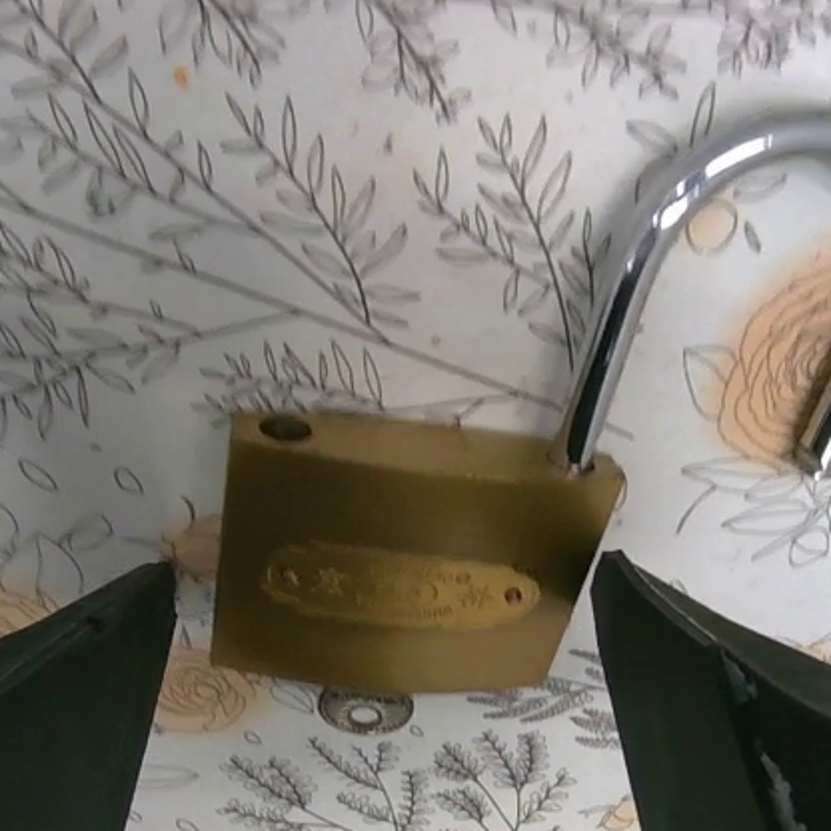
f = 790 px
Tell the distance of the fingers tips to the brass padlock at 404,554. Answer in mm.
15 mm

